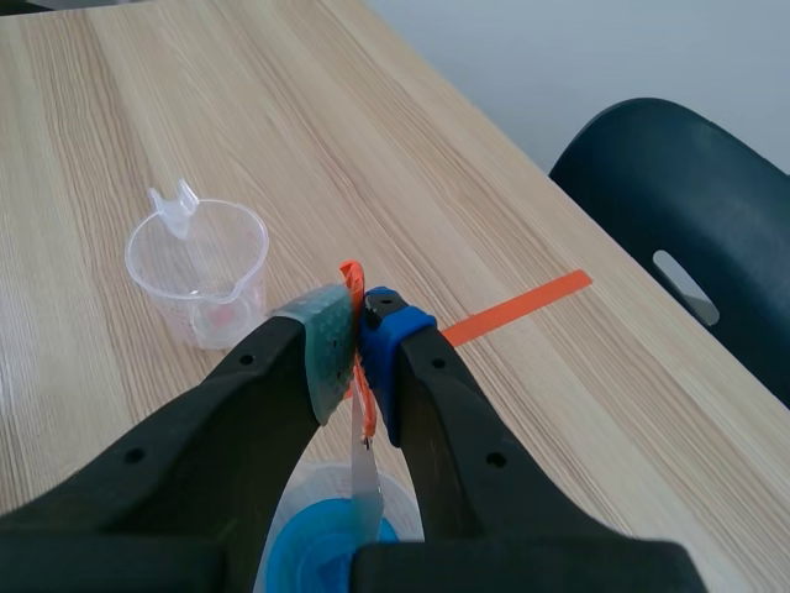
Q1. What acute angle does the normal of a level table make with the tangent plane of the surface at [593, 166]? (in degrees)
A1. 25

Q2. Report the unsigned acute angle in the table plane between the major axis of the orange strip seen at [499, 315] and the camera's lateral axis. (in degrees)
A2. 29

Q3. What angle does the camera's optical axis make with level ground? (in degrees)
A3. 53

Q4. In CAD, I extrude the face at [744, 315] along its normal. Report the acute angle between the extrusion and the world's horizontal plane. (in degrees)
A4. 7

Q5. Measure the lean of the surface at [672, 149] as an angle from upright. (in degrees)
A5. 45

